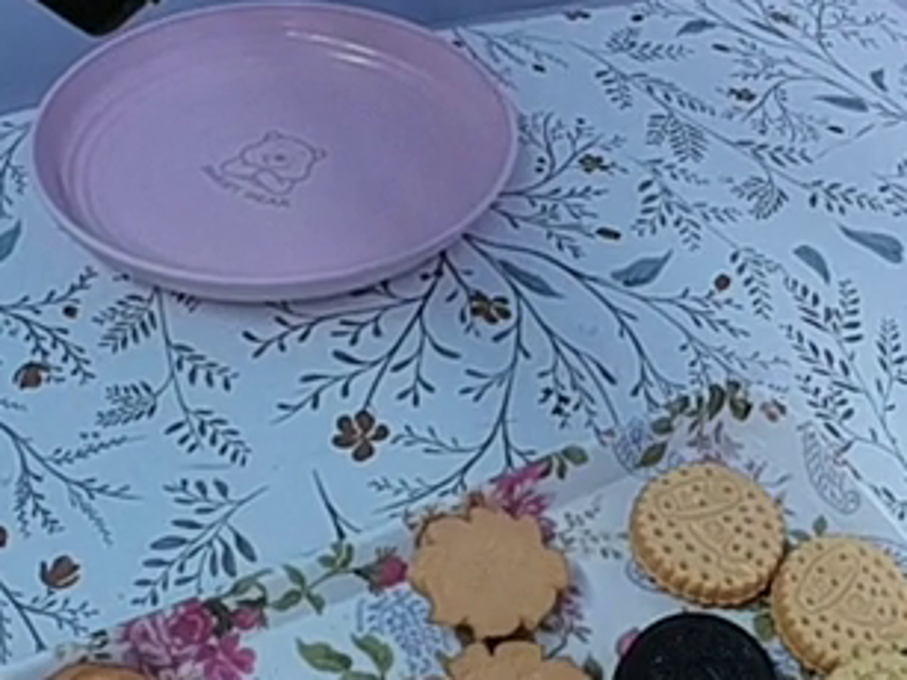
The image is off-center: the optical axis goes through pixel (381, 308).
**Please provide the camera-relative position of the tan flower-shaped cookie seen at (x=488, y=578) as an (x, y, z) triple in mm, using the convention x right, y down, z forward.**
(30, 74, 267)

